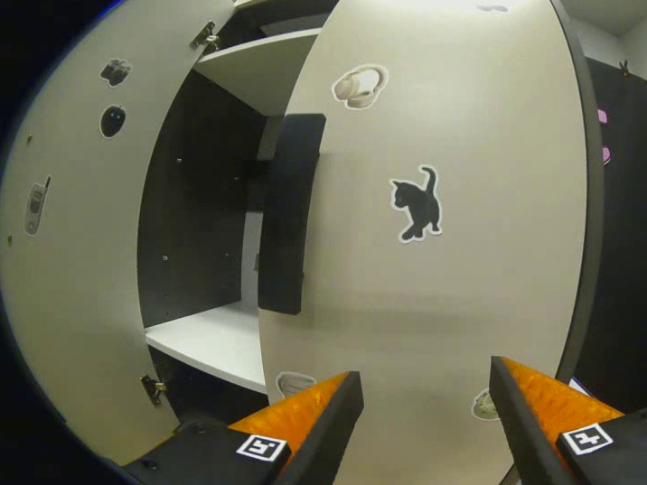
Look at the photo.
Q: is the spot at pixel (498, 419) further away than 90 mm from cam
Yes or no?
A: yes
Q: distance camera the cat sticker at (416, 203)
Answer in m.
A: ~0.20 m
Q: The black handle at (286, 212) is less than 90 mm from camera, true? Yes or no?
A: no
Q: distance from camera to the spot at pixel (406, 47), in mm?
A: ~204 mm
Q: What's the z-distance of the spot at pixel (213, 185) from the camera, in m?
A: ~0.50 m
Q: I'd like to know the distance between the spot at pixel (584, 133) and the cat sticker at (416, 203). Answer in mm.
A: ~173 mm
